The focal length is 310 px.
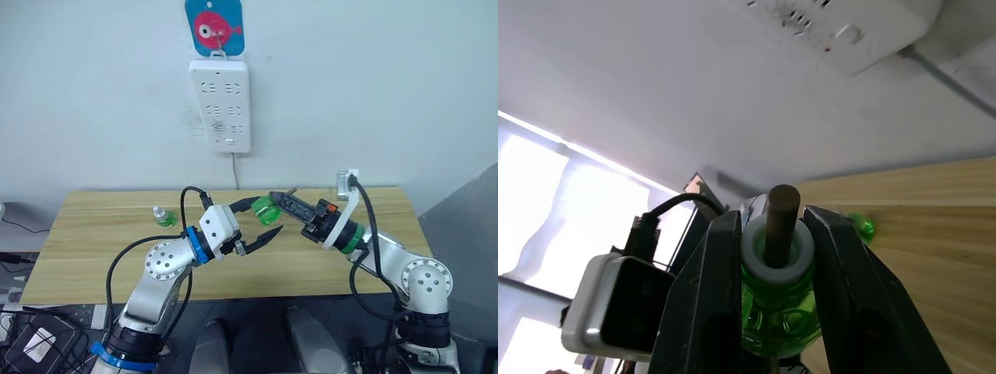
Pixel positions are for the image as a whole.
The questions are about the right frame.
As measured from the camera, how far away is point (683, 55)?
0.423 m

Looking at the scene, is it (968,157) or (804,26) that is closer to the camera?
(804,26)

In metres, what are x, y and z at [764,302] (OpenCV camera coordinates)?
(0.005, 0.032, 0.086)

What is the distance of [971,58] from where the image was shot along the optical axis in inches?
9.07

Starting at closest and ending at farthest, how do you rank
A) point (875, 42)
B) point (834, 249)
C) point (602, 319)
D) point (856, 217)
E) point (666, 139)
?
point (834, 249), point (602, 319), point (875, 42), point (856, 217), point (666, 139)

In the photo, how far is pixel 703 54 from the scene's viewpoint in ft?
1.304

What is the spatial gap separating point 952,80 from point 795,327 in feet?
0.877

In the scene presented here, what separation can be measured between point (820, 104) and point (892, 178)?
0.140 metres

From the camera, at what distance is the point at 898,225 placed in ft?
1.196

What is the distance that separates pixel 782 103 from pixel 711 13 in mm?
161

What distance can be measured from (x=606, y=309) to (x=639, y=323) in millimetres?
17

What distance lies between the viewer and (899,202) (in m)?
0.378

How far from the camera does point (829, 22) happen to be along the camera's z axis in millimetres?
224

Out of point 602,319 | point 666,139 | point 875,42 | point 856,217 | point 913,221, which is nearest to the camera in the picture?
point 602,319

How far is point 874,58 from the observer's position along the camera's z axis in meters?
0.241

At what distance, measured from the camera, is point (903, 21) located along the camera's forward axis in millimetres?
199

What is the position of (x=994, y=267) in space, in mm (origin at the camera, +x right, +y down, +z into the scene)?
(206, 65, 249)

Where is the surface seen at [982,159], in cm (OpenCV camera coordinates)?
(23.6, -2.9, 29.9)

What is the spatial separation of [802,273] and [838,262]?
1.4cm

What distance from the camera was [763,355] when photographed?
0.097 metres

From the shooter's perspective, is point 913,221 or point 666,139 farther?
point 666,139

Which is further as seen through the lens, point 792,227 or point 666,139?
point 666,139

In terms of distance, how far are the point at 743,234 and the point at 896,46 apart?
0.690 feet
